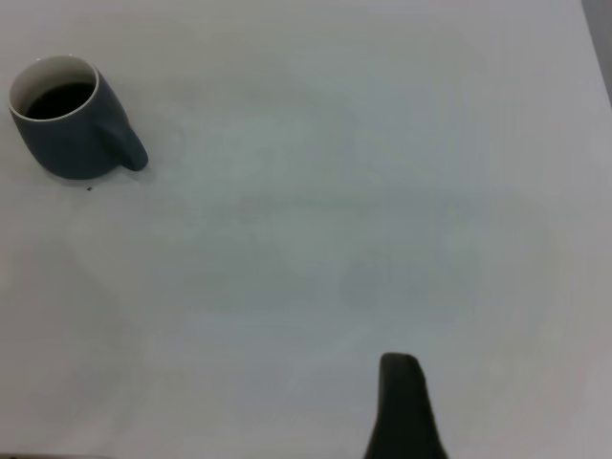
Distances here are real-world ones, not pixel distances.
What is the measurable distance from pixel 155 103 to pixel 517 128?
36.8 cm

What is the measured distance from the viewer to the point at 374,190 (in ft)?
1.807

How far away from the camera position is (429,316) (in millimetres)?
489

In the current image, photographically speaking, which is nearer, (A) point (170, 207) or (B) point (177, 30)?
(A) point (170, 207)

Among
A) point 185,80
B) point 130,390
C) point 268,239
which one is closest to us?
point 130,390

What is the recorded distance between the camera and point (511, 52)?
0.638 m

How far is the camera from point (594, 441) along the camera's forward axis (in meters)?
0.442

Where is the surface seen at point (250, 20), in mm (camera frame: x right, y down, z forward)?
(-57, -242, 660)

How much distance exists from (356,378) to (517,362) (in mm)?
131

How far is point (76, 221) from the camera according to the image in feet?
1.746

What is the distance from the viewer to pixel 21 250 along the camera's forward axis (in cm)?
51.7

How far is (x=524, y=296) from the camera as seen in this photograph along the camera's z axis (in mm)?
499

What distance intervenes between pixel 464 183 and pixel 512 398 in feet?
0.664

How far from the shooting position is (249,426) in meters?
0.445

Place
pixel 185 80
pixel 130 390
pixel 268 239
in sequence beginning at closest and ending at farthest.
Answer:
pixel 130 390 < pixel 268 239 < pixel 185 80

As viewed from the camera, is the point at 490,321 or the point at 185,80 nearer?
the point at 490,321

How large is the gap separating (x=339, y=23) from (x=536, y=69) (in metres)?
0.219

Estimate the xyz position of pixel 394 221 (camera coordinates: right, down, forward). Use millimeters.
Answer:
(86, -12, 535)

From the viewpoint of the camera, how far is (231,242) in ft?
1.716

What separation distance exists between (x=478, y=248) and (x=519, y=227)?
0.046 meters

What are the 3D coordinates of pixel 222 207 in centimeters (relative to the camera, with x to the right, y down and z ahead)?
(-7.3, -2.5, 54.1)

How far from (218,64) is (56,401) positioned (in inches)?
14.61

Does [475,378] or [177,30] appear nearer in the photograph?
[475,378]
